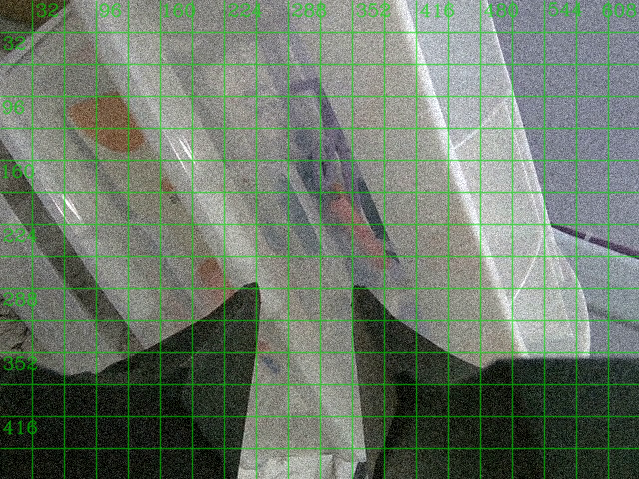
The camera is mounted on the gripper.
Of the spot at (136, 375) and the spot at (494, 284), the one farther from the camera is the spot at (494, 284).
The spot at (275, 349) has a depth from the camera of 16.5 centimeters.
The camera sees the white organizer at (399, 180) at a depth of 11.9 centimeters.
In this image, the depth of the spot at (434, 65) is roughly 24.1 centimeters.
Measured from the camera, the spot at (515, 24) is 50.4 centimeters away.
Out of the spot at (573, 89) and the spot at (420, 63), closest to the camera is the spot at (420, 63).
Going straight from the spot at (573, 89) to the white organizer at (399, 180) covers 51.9 centimeters.
